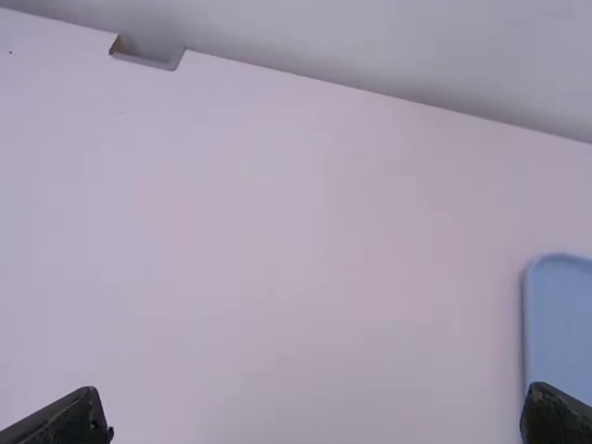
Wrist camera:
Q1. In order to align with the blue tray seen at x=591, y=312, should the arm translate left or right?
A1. right

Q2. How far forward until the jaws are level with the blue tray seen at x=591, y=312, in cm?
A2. 20.9 centimetres

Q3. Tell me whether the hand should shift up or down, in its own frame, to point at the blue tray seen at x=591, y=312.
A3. down

